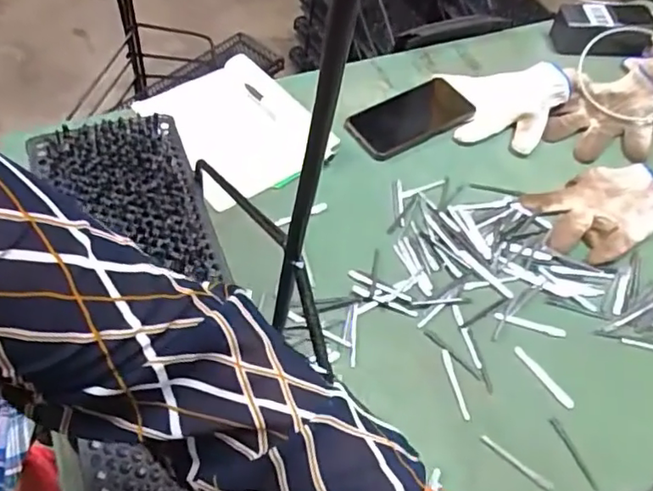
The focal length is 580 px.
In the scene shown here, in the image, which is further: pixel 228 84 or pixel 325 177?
pixel 228 84

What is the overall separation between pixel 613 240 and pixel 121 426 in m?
0.57

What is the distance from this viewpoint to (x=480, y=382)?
21.79 inches

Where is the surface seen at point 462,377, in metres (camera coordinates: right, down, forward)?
(0.126, 0.123, 0.553)

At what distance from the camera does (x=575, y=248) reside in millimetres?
648

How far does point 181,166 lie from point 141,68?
2.774ft

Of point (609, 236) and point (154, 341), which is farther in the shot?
point (609, 236)

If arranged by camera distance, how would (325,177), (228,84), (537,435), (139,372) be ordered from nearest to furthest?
(139,372), (537,435), (325,177), (228,84)

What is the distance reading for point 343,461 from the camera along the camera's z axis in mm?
269

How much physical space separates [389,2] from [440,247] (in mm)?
893

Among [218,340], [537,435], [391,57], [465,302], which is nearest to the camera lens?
[218,340]

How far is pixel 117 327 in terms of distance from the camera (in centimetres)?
22.6

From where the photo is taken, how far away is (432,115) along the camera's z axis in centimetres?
74.3

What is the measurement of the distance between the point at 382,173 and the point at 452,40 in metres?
0.30

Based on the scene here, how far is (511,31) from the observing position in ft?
2.91

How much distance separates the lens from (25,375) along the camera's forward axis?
21.0 cm

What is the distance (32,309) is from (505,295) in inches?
19.79

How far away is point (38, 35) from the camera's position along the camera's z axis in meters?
1.89

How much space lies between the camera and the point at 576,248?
2.126 ft

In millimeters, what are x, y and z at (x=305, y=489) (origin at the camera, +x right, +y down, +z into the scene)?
(-10, 110, 265)

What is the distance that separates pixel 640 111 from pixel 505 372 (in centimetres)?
44.7

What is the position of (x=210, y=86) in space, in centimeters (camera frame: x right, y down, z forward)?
(-15.2, -20.9, 75.8)

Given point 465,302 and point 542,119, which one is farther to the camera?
point 542,119
